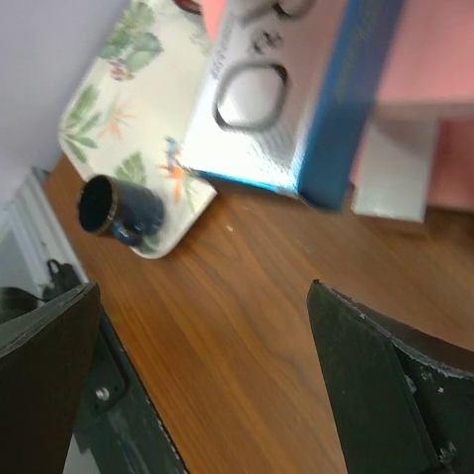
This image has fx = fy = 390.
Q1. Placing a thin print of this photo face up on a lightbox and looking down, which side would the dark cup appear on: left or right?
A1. left

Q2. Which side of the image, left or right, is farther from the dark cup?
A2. right

